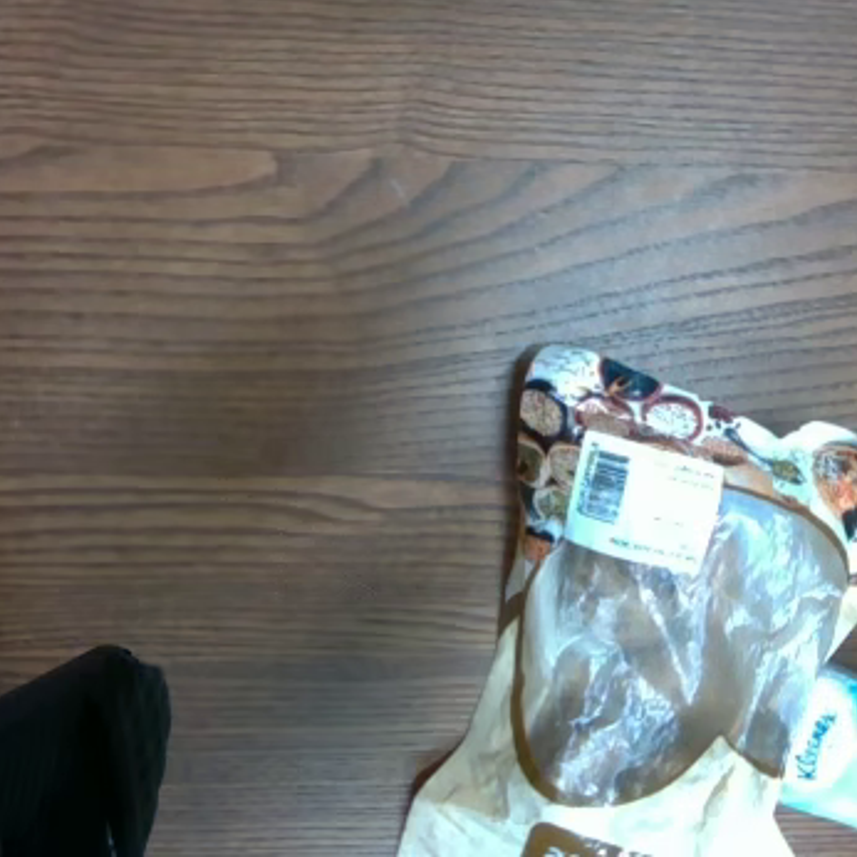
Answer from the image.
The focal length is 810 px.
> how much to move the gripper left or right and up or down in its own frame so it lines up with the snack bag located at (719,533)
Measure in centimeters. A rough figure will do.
6 cm to the right / 8 cm down
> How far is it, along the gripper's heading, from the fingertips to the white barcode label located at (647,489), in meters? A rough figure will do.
about 0.16 m
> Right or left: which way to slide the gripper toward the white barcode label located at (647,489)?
right
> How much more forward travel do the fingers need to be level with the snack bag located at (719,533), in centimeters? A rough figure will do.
about 16 cm
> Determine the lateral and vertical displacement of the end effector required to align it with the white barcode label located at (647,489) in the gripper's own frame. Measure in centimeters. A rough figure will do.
4 cm to the right / 7 cm down
